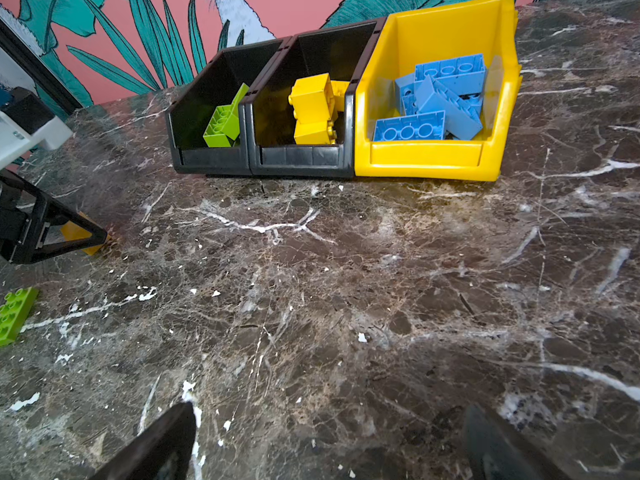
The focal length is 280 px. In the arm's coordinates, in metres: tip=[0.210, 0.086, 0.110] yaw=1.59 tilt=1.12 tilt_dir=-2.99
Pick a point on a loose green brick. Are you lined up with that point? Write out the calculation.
Loose green brick: pixel (10, 317)
Where the gripper would land if lowered vertically: (368, 445)
Offset right in the picture: about -0.395 m
Offset up in the picture: about 0.125 m
Picture right, in the arm's axes = (cos(yaw), sin(yaw)) = (cos(1.59), sin(1.59)) = (-0.019, 1.000)
Picture up, in the arm's axes = (-sin(yaw), cos(yaw)) = (-1.000, -0.019)
Move = offset right * picture right + offset up * picture up = -0.395 * (-0.019, 1.000) + 0.125 * (-1.000, -0.019) = (-0.117, -0.397) m
Goal = tip + move = (0.210, 0.086) + (-0.117, -0.397) = (0.093, -0.311) m
Distance to move = sqrt((-0.117)^2 + (-0.397)^2) = 0.414 m
Lined up (within 0.02 m)? 0.414 >= 0.02, so no
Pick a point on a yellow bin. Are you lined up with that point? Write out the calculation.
Yellow bin: pixel (423, 161)
Where the gripper would land if lowered vertically: (368, 445)
Offset right in the picture: about 0.071 m
Offset up in the picture: about 0.188 m
Picture right, in the arm's axes = (cos(yaw), sin(yaw)) = (cos(1.59), sin(1.59)) = (-0.019, 1.000)
Picture up, in the arm's axes = (-sin(yaw), cos(yaw)) = (-1.000, -0.019)
Move = offset right * picture right + offset up * picture up = 0.071 * (-0.019, 1.000) + 0.188 * (-1.000, -0.019) = (-0.189, 0.067) m
Goal = tip + move = (0.210, 0.086) + (-0.189, 0.067) = (0.021, 0.153) m
Distance to move = sqrt((-0.189)^2 + 0.067^2) = 0.201 m
Lined up (within 0.02 m)? 0.201 >= 0.02, so no
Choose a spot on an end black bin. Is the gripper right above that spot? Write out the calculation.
End black bin: pixel (211, 161)
Where the gripper would land if lowered vertically: (368, 445)
Offset right in the picture: about -0.155 m
Offset up in the picture: about 0.267 m
Picture right, in the arm's axes = (cos(yaw), sin(yaw)) = (cos(1.59), sin(1.59)) = (-0.019, 1.000)
Picture up, in the arm's axes = (-sin(yaw), cos(yaw)) = (-1.000, -0.019)
Move = offset right * picture right + offset up * picture up = -0.155 * (-0.019, 1.000) + 0.267 * (-1.000, -0.019) = (-0.264, -0.160) m
Goal = tip + move = (0.210, 0.086) + (-0.264, -0.160) = (-0.054, -0.074) m
Distance to move = sqrt((-0.264)^2 + (-0.160)^2) = 0.309 m
Lined up (within 0.02 m)? 0.309 >= 0.02, so no
